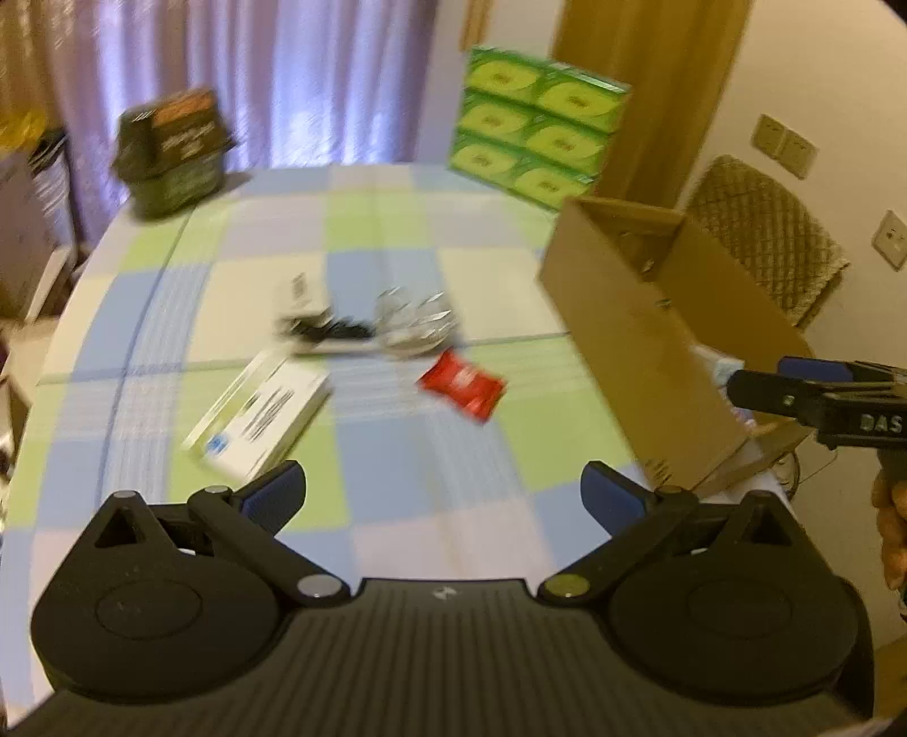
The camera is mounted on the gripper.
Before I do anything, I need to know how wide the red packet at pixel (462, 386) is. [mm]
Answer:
40 millimeters
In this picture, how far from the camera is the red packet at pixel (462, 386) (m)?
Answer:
0.369 meters
